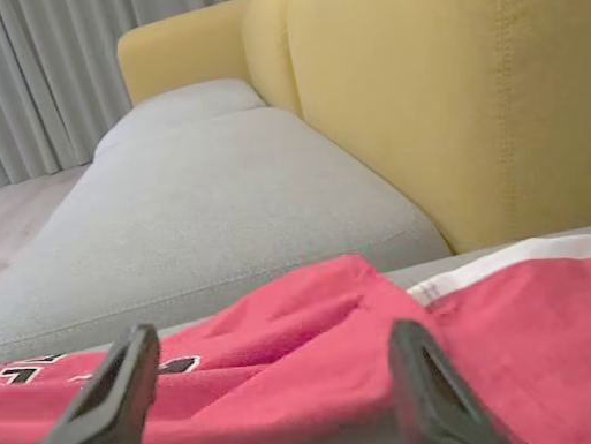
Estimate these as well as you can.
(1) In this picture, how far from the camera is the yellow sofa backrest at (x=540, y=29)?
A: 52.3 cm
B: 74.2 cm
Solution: A
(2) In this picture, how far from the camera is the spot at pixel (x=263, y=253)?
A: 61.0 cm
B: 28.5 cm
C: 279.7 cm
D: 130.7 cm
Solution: A
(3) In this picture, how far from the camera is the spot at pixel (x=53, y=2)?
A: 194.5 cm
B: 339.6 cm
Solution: B
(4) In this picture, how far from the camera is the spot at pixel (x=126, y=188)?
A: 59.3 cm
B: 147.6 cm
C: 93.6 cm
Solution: C
